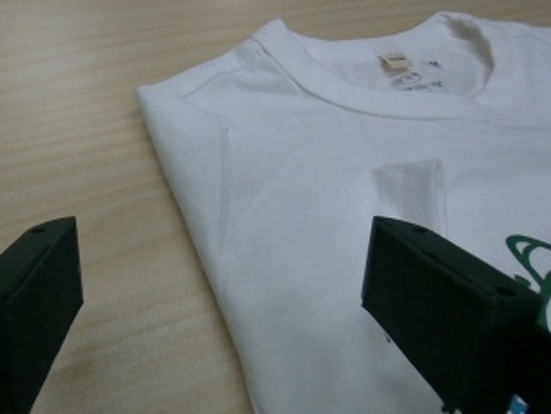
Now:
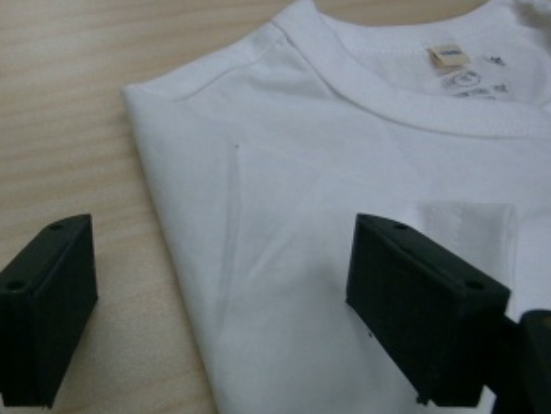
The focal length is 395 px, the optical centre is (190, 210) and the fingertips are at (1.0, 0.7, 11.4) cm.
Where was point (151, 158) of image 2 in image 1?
[161, 138]
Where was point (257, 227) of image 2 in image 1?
[246, 185]
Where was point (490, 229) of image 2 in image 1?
[422, 178]
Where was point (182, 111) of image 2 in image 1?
[183, 105]
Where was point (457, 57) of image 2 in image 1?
[403, 62]
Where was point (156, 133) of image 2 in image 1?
[164, 119]
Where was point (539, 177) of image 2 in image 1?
[468, 148]
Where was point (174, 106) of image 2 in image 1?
[177, 101]
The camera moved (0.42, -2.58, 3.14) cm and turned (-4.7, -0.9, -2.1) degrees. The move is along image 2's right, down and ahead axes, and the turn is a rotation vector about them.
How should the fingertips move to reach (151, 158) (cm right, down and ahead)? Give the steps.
Match in image 1: (161, 138)
Lens distortion: small
Corrected for the turn = (161, 138) rotated by (4.7, 0.9, 2.1) degrees = (170, 103)
Shift in y = 103 - 158 = -55 px
Pixels from centre = 103 - 210 = -107 px
Depth = (focal length × move down - pixels from centre × move ahead) / shift = (395 × (-2.58) - (-107) × 3.14) / (-55) = (-1019.1 - (-335.98)) / (-55) = -683.12 / (-55) = 12.4 cm
Right of the camera = (x - centre x) × depth / focal length = (151 - 190) × 12.4 / 395 = -1.2 cm
Down from the camera = (y - centre y) × depth / focal length = (158 - 210) × 12.4 / 395 = -1.6 cm
Offset = (right, down, depth) - fingertips = (-1.2, -1.6, 12.4) - (1.0, 0.7, 11.4) = (-2.2, -2.3, 1.0) cm
Is that point where the fingertips would close? no
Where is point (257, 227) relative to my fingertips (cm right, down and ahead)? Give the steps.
Match in image 1: (246, 185)
Lens distortion: small
Corrected for the turn = (246, 185) rotated by (4.7, 0.9, 2.1) degrees = (254, 154)
Shift in y = 154 - 227 = -73 px
Pixels from centre = 154 - 210 = -56 px
Depth = (focal length × move down - pixels from centre × move ahead) / shift = (395 × (-2.58) - (-56) × 3.14) / (-73) = (-1019.1 - (-175.84)) / (-73) = -843.26 / (-73) = 11.6 cm
Right of the camera = (x - centre x) × depth / focal length = (257 - 190) × 11.6 / 395 = 2.0 cm
Down from the camera = (y - centre y) × depth / focal length = (227 - 210) × 11.6 / 395 = 0.5 cm
Offset = (right, down, depth) - fingertips = (2.0, 0.5, 11.6) - (1.0, 0.7, 11.4) = (1.0, -0.2, 0.2) cm
Is that point where the fingertips would close? yes
